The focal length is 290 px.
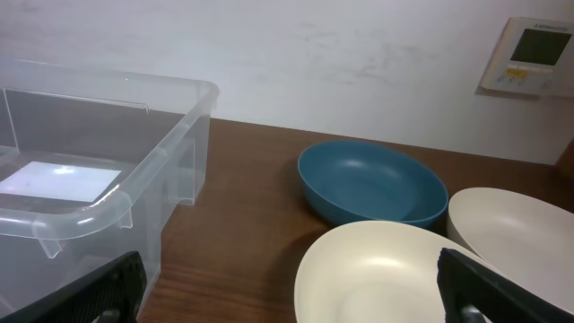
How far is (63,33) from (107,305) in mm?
691

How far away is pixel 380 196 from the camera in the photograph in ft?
1.37

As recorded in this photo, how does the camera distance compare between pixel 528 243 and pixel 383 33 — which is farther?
pixel 383 33

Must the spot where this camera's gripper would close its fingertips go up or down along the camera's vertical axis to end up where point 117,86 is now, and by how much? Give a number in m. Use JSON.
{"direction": "up", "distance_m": 0.131}

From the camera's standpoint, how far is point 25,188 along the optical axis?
0.36m

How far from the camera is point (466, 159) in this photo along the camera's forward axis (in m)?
0.58

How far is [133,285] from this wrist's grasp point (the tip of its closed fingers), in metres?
0.05

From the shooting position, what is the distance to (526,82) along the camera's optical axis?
53.5cm

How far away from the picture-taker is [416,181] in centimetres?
41.4

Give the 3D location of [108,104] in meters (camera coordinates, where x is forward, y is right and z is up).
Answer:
(0.389, -0.236, 0.075)

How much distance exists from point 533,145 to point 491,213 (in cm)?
32.4

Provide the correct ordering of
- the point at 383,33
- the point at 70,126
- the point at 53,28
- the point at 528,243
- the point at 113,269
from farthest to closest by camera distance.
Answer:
1. the point at 53,28
2. the point at 383,33
3. the point at 70,126
4. the point at 528,243
5. the point at 113,269

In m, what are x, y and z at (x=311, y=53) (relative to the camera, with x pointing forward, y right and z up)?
(0.554, 0.052, 0.204)

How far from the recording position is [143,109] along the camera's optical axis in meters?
0.39

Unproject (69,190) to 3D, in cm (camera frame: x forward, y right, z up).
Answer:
(36.2, -27.0, -3.8)

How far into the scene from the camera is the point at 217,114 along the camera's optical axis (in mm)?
629

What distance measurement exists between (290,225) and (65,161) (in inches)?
13.27

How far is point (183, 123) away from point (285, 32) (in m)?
0.36

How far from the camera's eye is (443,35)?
517mm

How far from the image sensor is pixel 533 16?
0.49 meters

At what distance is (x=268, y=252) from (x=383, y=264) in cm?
12.0

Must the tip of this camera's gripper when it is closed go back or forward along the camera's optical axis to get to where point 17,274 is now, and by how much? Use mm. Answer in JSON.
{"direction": "forward", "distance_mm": 78}

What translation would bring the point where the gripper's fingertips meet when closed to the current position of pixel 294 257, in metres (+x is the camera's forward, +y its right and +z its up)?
(0.220, 0.011, -0.071)

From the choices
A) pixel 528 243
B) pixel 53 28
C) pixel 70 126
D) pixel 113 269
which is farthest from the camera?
pixel 53 28

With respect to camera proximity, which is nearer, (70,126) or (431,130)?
(70,126)

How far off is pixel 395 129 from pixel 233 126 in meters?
0.34
